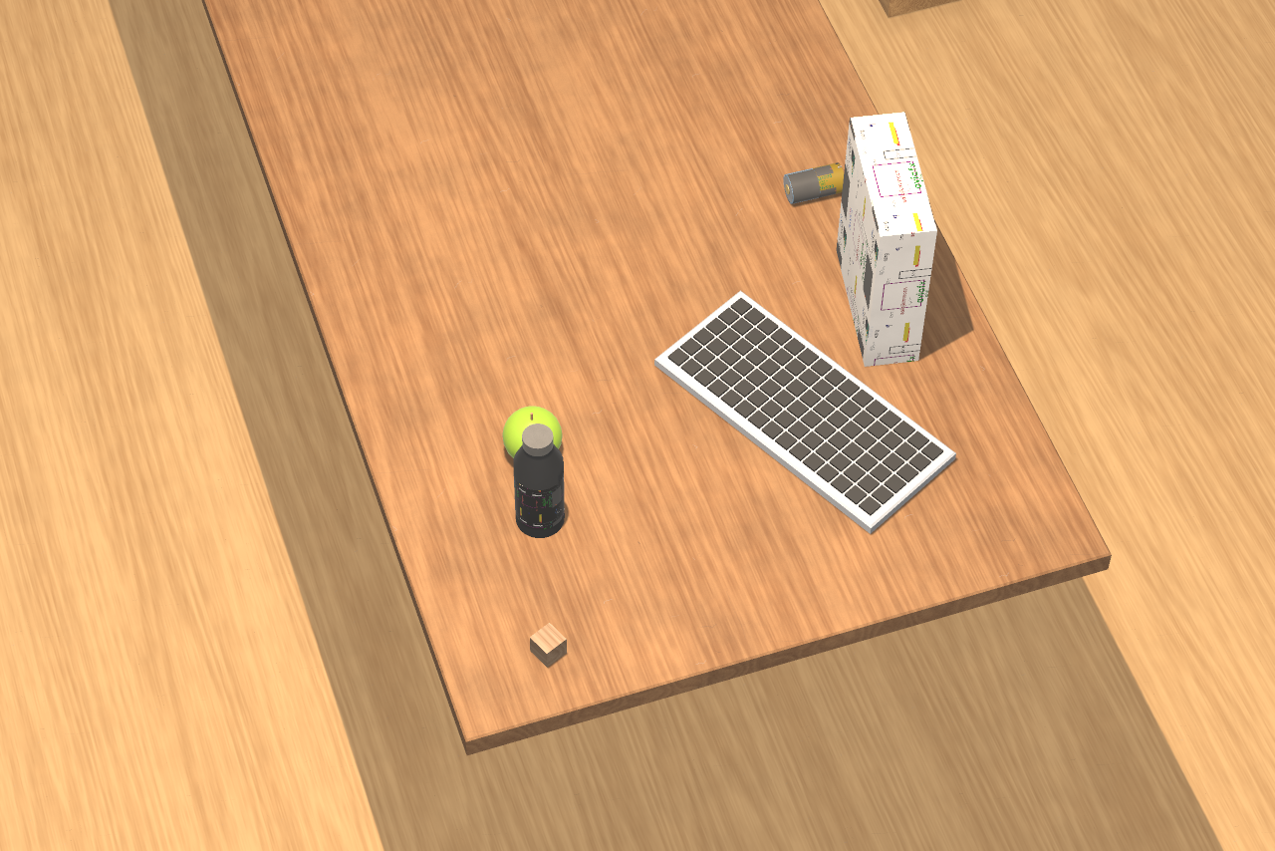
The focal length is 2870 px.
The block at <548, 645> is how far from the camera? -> Approximately 275 centimeters.
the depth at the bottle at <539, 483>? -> Approximately 278 centimeters.
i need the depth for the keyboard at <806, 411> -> Approximately 294 centimeters.
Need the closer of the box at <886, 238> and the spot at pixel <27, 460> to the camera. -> The box at <886, 238>.
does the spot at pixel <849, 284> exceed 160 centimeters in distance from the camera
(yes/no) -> Yes.
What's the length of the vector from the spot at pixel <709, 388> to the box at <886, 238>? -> Approximately 26 centimeters.
